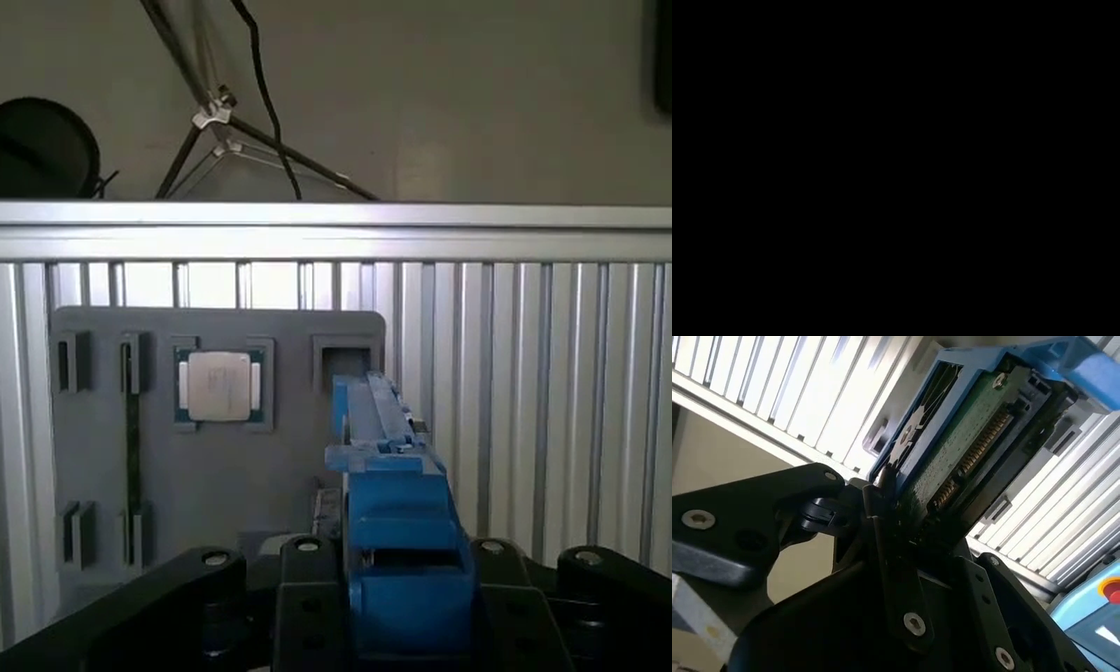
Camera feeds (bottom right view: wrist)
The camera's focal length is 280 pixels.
spatial distance the point at (745, 351) to the disk at (974, 441):
33.6 cm
less depth (the point at (758, 462) vs the disk at (974, 441)):
The disk at (974, 441)
the point at (795, 349) farther than the point at (1036, 384) by:
22.8 cm
the point at (1067, 423) range from camera:
31.1 cm
farther one between the point at (733, 465) and the point at (745, 351):
The point at (733, 465)
the point at (686, 393) camera distance:
34.6 cm
line length the point at (758, 462) to the point at (795, 349):
109.6 cm
spatial distance the point at (1067, 423) to the point at (733, 465):
137.1 cm
